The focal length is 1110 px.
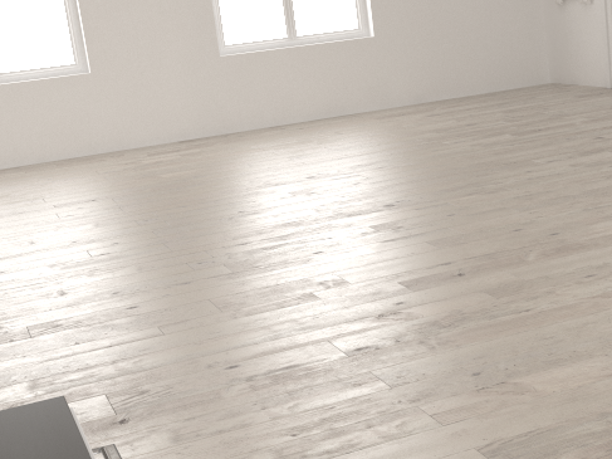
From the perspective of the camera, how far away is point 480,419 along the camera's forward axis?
360cm

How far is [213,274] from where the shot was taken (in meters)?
6.03

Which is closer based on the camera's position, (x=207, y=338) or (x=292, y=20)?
(x=207, y=338)

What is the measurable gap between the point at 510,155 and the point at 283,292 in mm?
3631

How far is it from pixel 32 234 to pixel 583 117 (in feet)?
16.7

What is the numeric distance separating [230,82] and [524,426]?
9.05m

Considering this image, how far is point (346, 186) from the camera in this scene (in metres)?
8.12

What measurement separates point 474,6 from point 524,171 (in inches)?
219

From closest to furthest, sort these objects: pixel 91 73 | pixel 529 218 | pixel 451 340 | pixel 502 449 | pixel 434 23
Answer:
pixel 502 449 < pixel 451 340 < pixel 529 218 < pixel 91 73 < pixel 434 23

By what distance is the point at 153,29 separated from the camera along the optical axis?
1179 centimetres

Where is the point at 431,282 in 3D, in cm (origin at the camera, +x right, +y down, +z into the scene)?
(60, 25, 530)

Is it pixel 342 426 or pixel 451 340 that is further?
pixel 451 340

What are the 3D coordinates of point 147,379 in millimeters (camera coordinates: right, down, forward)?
(-618, 591, 4485)

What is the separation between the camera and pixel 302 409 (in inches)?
154

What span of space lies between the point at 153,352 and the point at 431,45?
8672 mm

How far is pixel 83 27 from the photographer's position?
456 inches

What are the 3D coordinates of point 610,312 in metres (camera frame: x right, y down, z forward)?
(1.25, 0.34, 4.48)

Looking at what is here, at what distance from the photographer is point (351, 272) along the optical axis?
224 inches

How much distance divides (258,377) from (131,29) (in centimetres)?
802

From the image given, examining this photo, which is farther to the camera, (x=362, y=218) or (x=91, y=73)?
(x=91, y=73)

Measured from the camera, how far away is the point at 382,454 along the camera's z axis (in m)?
3.44

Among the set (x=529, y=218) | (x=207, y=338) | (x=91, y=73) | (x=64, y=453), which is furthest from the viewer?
(x=91, y=73)

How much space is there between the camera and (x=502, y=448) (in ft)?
11.0
